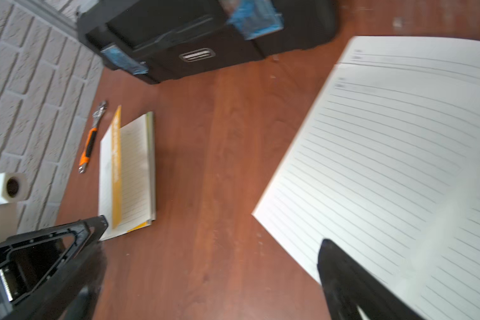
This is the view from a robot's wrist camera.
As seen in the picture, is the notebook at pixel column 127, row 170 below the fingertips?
No.

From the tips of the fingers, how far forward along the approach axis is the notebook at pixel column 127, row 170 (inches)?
About 10.9in.

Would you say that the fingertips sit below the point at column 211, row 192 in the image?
Yes.

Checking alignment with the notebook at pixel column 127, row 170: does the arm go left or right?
Left.

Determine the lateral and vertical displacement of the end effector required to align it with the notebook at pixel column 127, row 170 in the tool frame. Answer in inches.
Left 6.7in / down 6.3in.

